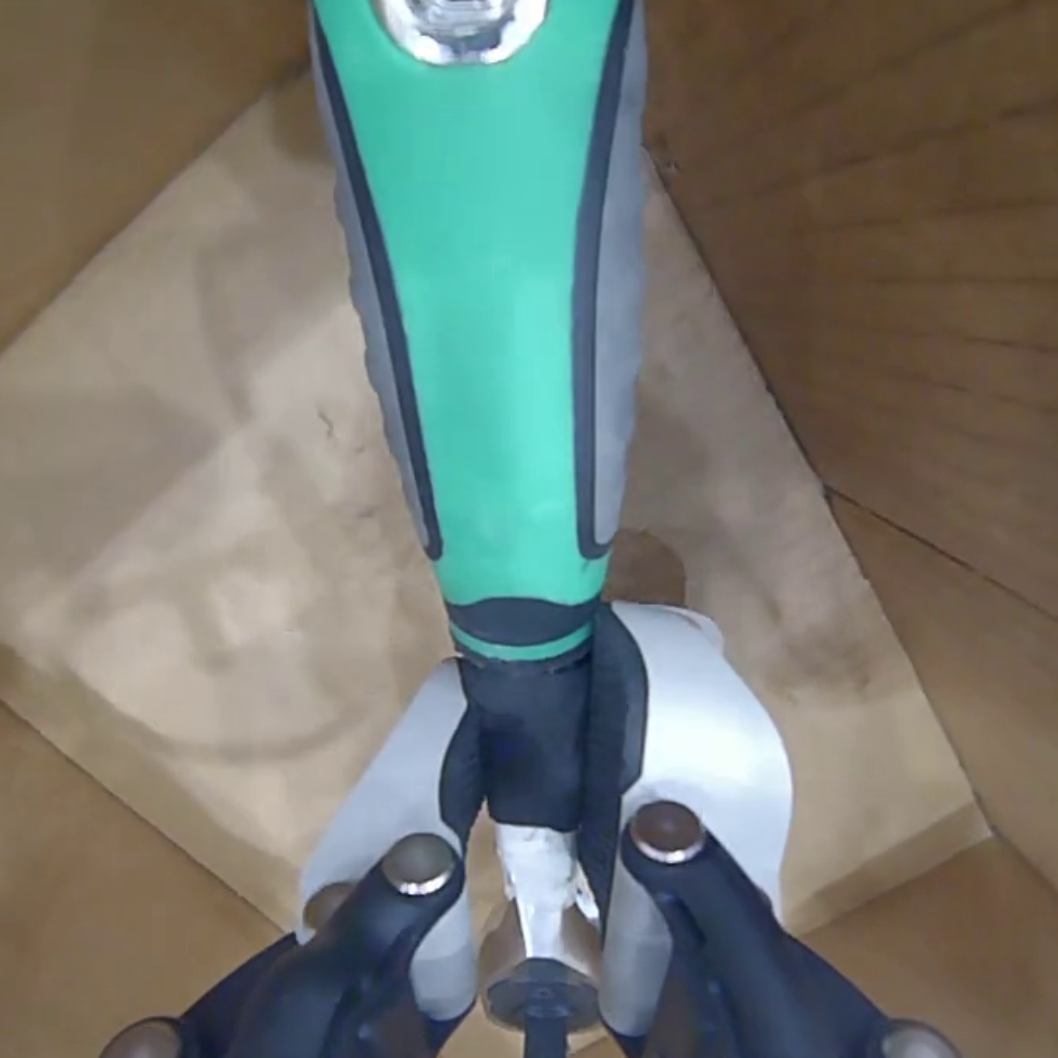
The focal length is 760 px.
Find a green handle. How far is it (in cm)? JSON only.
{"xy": [488, 181], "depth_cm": 6.1}
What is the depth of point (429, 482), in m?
0.084
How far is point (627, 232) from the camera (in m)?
0.069
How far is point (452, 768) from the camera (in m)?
0.103
